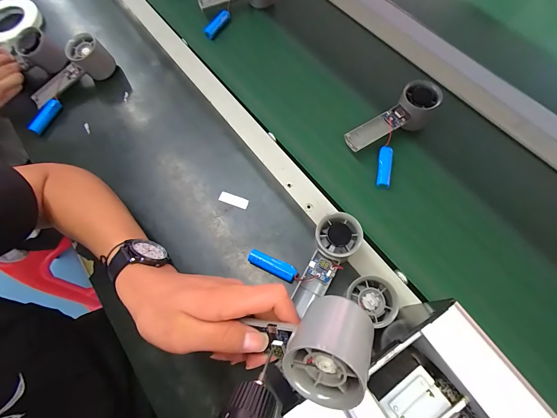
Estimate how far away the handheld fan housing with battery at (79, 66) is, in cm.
52.8
